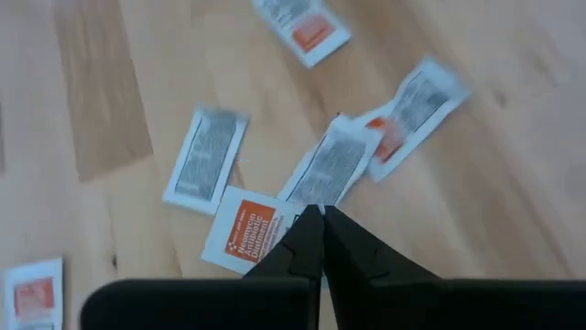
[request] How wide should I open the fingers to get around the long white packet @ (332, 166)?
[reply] 2.6 cm
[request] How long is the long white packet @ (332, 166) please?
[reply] 4.9 cm
